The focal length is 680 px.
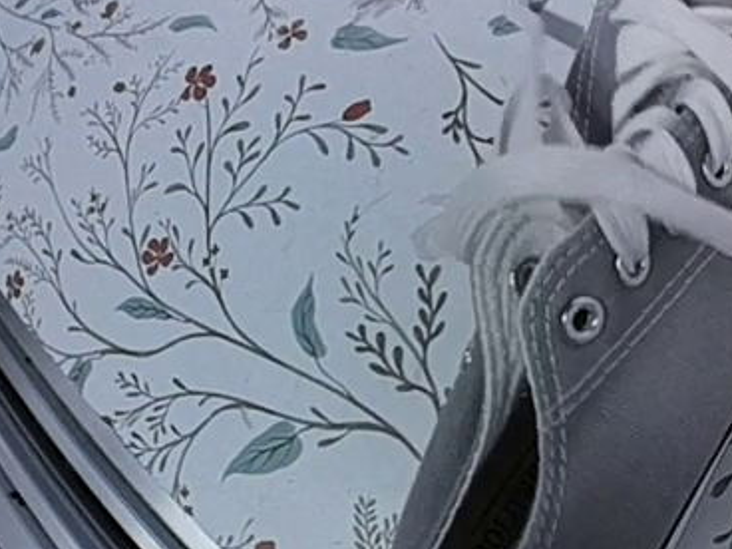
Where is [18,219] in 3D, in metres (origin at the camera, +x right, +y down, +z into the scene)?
(-0.172, -0.029, 0.307)

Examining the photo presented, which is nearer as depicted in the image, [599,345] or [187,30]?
[599,345]

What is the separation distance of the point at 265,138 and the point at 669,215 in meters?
0.173

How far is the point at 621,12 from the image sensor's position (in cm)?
14.6

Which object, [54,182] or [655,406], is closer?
[655,406]

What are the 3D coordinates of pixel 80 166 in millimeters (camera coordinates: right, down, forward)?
(-134, -51, 297)

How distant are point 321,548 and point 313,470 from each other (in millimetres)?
25

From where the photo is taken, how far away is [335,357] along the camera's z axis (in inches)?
8.61

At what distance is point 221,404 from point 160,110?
13.5 cm

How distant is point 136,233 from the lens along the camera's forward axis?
26.9 cm

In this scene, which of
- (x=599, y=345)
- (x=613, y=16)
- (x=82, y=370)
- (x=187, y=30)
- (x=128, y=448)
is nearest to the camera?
(x=599, y=345)

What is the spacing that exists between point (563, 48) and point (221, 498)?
0.194 metres

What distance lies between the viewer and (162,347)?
24.8 centimetres

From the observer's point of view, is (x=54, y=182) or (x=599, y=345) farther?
(x=54, y=182)

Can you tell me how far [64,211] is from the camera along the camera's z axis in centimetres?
29.3

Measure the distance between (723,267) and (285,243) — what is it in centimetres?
15.3

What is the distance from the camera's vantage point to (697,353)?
4.84 inches

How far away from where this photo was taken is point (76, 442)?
10.28 inches

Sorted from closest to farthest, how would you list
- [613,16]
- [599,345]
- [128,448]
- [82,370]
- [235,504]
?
[599,345], [613,16], [235,504], [128,448], [82,370]

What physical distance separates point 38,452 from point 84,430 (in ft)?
0.102

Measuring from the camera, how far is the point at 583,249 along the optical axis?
0.367 ft

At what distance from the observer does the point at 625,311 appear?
11.5cm

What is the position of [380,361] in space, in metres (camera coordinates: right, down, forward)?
(0.005, 0.027, 0.212)
